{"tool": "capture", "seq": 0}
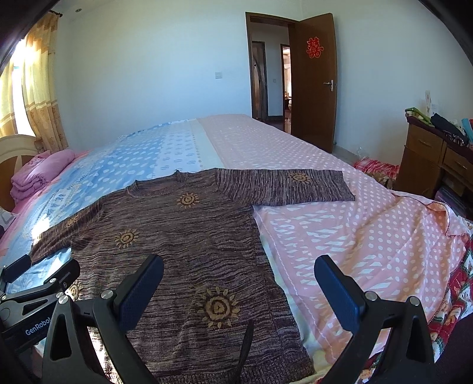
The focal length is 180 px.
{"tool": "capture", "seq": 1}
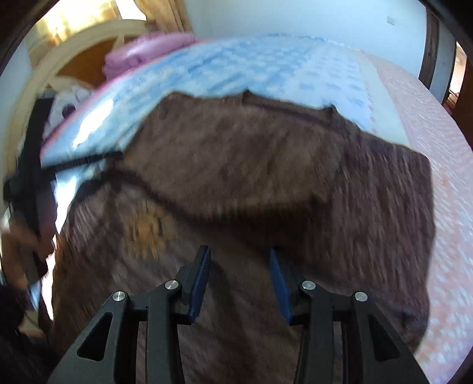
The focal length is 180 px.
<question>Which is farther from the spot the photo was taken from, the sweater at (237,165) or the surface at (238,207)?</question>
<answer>The sweater at (237,165)</answer>
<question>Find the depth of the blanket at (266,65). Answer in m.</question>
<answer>0.33 m</answer>
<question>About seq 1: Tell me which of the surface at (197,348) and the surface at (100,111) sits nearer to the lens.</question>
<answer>The surface at (197,348)</answer>
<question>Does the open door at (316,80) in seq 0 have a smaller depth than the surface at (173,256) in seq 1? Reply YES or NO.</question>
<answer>NO</answer>
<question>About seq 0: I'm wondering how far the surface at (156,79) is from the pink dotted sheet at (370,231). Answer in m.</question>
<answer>2.46 m</answer>
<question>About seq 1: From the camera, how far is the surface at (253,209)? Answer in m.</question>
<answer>0.13 m</answer>
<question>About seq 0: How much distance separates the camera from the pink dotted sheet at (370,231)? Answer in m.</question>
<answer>0.26 m</answer>
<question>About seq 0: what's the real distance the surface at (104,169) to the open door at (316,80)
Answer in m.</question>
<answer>2.53 m</answer>
